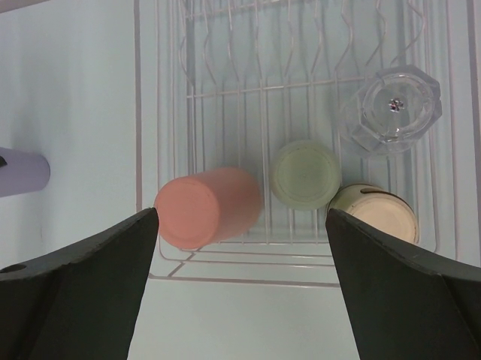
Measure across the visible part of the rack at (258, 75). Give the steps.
Real span ≈ 39.5 cm
Edges: (142, 143), (455, 143)
Span in pixels = 455 − 142 = 313 px
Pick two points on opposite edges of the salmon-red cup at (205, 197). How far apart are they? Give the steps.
Real span ≈ 6.2 cm
Edges: (200, 172), (216, 242)
Span in pixels = √((216 − 200)² + (242 − 172)²) = 72 px
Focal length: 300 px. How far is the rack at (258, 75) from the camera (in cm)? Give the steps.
Depth = focal length × real span / span in pixels = 300 × 39.5 / 313 = 37.9 cm
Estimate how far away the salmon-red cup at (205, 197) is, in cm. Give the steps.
Depth = focal length × real span / span in pixels = 300 × 6.2 / 72 = 25.8 cm
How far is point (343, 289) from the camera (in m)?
0.126
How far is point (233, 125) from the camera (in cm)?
39.1
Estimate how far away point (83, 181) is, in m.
0.452
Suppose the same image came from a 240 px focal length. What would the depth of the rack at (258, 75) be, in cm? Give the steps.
Depth = focal length × real span / span in pixels = 240 × 39.5 / 313 = 30.3 cm
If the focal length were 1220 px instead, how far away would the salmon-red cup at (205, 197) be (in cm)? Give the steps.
Depth = focal length × real span / span in pixels = 1220 × 6.2 / 72 = 105.1 cm
